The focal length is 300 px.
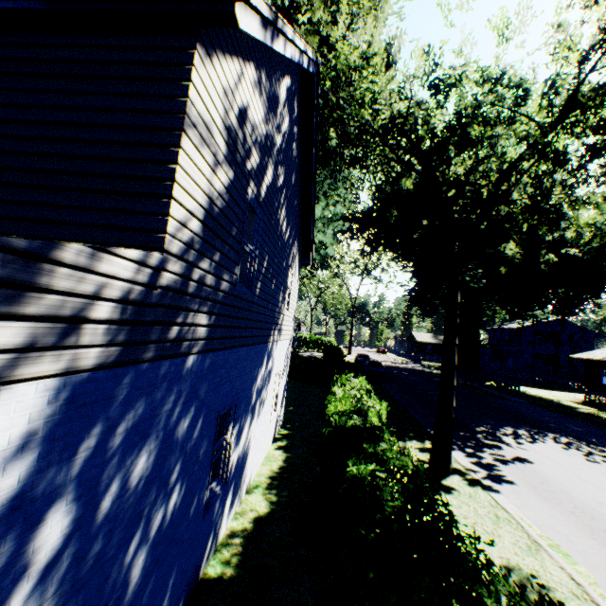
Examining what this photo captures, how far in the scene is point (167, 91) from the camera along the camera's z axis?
2922 mm

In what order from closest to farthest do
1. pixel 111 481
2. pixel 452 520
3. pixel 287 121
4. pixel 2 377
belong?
1. pixel 2 377
2. pixel 111 481
3. pixel 452 520
4. pixel 287 121

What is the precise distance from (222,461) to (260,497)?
2.19 meters

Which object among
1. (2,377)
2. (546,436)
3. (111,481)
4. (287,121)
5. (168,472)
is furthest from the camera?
(546,436)

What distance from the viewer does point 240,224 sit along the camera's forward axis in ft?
15.5

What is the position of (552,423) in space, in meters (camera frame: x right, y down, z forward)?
(15.25, 7.38, 18.52)

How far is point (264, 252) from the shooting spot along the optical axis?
6.47m

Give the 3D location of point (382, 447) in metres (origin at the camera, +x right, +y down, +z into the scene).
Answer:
(1.47, 2.68, 5.62)

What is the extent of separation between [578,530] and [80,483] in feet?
34.2

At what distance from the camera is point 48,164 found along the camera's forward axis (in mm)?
2963

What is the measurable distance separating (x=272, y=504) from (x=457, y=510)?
4434 millimetres

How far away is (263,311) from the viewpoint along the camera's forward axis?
22.9 ft

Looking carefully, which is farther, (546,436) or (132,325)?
(546,436)

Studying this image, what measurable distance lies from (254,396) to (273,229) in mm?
3870

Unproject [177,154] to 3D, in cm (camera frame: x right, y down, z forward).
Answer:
(-118, -139, 285)

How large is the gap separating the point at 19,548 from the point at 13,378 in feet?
3.26

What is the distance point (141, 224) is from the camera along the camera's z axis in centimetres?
281

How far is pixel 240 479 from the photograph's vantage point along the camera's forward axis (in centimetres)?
656

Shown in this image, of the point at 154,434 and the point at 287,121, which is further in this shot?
the point at 287,121

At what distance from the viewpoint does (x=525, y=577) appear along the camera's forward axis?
533 centimetres

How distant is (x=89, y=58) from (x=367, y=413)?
26.5ft

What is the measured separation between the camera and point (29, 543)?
1.75m
